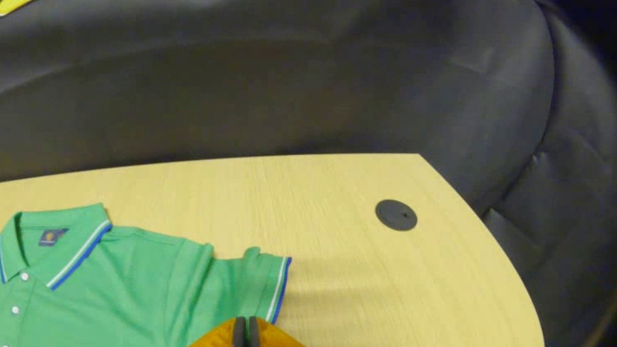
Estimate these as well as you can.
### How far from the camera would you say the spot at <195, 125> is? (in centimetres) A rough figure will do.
34 cm

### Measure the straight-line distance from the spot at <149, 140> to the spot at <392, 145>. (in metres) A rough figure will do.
0.40 m

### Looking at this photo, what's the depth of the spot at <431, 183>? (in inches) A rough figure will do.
16 in

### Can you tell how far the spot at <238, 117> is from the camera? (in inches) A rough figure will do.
14 in

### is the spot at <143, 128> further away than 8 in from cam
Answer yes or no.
yes

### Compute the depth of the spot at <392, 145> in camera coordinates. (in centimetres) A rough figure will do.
46 cm

